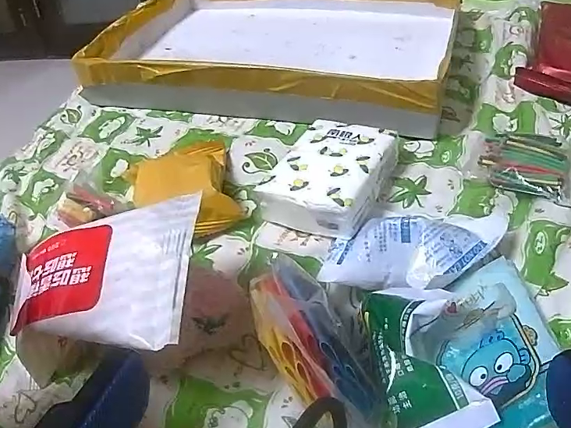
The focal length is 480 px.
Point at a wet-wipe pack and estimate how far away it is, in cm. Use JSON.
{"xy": [418, 252], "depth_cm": 21.0}
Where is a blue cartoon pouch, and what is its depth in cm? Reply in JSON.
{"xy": [492, 340], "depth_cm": 16.7}
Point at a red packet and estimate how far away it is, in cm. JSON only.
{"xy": [570, 68], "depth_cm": 32.7}
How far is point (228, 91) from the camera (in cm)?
31.1
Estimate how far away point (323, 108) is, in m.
0.302
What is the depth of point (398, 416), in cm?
15.3
